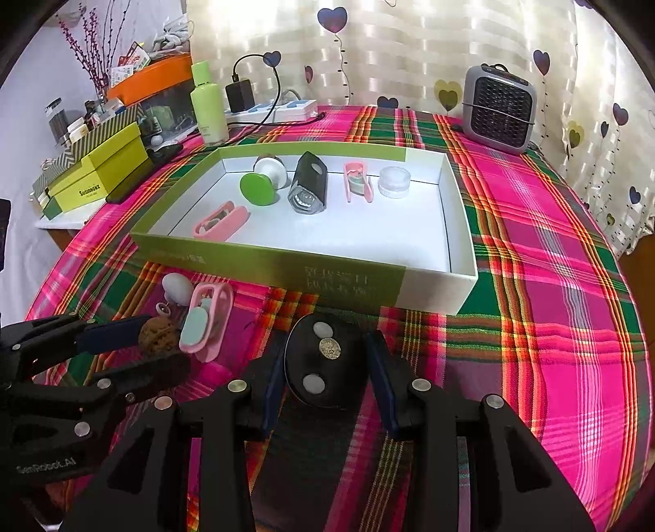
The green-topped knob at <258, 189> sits one hundred ninety-eight millimetres from the camera.
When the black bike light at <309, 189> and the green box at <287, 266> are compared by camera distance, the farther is the black bike light.
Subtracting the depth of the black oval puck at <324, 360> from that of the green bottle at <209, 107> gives one hundred ninety-eight millimetres.
